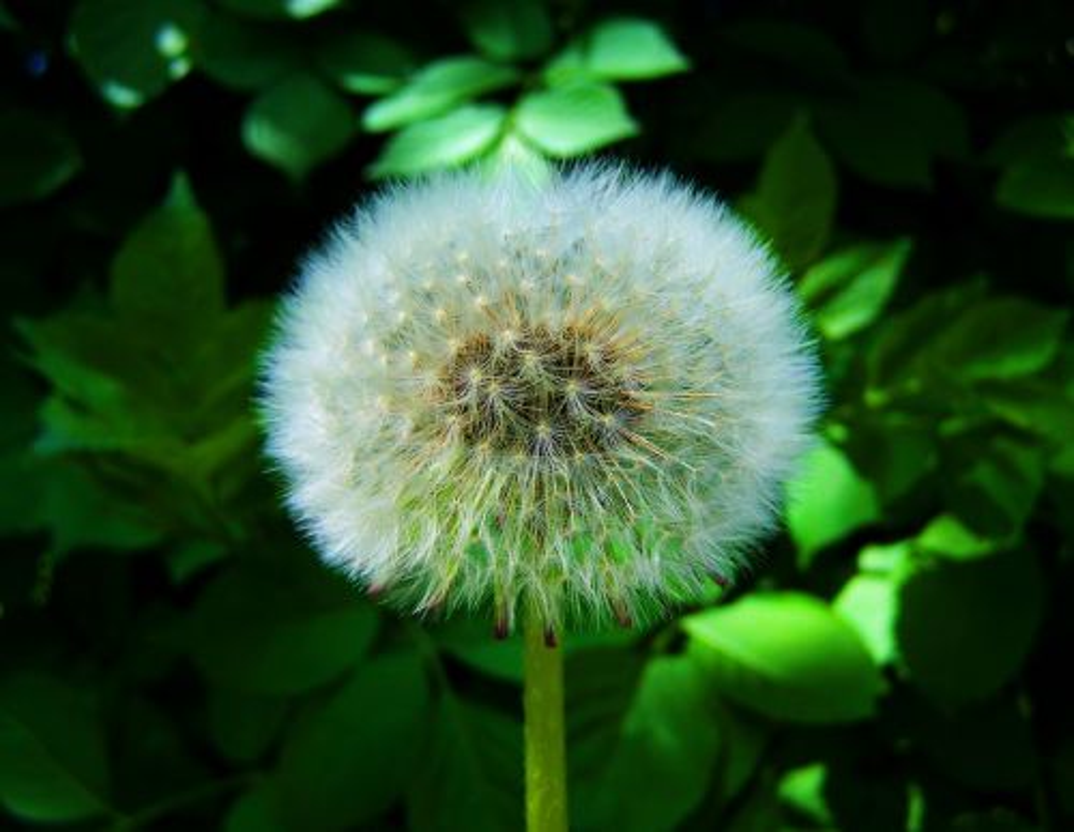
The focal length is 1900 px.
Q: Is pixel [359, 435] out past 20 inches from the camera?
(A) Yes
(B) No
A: (B)
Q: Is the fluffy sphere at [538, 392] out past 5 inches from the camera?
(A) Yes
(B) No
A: (A)
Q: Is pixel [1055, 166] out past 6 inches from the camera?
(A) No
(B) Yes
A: (B)
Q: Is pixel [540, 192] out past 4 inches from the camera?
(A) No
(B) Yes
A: (B)
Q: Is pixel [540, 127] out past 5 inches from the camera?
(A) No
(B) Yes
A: (B)
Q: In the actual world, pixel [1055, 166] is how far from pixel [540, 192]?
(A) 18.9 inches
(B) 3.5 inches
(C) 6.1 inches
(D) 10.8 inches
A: (B)
